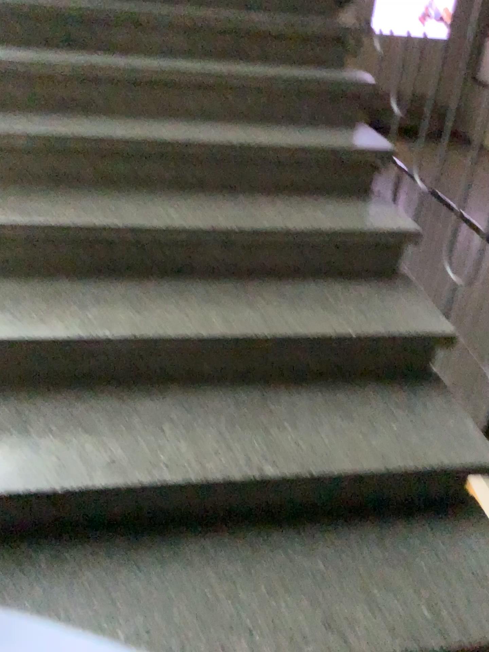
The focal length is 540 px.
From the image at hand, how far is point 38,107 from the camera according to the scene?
177 centimetres

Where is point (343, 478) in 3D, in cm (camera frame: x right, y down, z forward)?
(22, 35, 119)

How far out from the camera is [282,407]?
51.4 inches

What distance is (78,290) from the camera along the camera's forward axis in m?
1.42

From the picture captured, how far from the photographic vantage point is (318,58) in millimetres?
2100

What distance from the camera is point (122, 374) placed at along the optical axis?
1.33 meters

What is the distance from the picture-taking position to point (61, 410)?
4.10 feet

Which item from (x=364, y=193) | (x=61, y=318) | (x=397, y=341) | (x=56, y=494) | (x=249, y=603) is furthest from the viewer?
(x=364, y=193)

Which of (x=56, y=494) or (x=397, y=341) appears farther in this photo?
(x=397, y=341)

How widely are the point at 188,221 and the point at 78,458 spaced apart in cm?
71

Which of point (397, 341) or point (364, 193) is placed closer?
point (397, 341)

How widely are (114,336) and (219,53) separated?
129 cm

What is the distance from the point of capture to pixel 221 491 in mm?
1170

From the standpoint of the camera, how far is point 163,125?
5.69ft

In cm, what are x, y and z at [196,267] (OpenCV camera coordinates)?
(-13, -15, 152)

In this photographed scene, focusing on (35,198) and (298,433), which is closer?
(298,433)

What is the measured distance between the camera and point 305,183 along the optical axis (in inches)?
66.5

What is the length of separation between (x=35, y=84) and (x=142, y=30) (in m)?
0.49

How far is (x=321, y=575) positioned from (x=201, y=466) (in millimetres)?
330

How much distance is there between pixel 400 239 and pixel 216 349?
0.65 m

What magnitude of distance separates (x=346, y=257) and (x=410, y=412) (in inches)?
19.8

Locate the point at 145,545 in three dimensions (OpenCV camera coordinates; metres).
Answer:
(-0.20, 0.47, 1.12)

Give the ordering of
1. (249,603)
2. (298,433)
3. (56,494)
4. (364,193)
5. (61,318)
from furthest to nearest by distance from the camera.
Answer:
(364,193), (61,318), (298,433), (56,494), (249,603)
